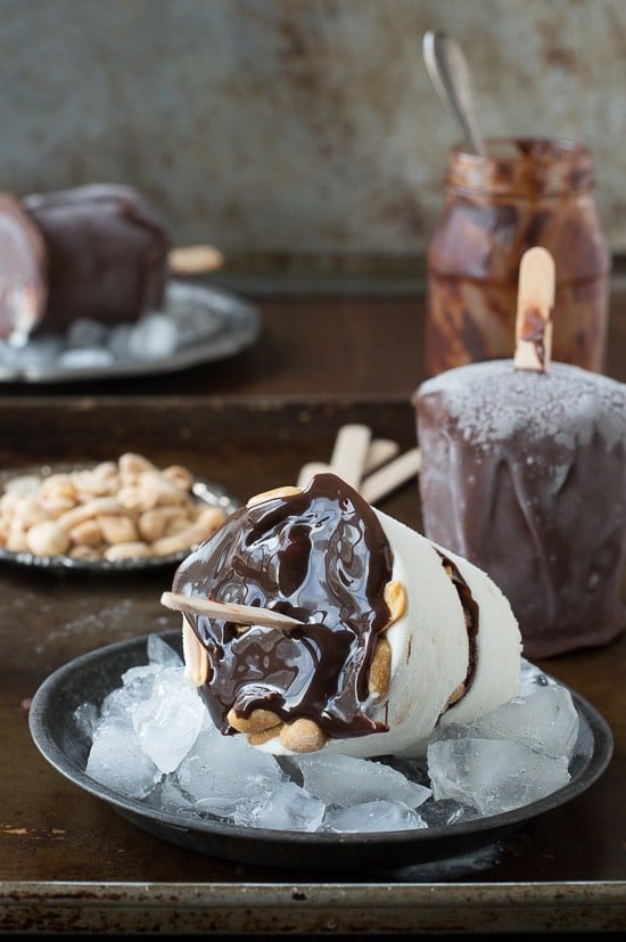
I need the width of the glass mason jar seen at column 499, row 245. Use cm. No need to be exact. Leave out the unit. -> 8
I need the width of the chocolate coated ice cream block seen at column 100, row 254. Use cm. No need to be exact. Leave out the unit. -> 7
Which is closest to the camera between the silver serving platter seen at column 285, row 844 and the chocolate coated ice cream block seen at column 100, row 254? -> silver serving platter
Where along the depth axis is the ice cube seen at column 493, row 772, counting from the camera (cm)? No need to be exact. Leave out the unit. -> 67
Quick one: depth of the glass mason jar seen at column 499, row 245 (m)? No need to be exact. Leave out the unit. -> 1.02
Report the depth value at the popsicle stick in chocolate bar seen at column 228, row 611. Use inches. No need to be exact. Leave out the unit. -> 26
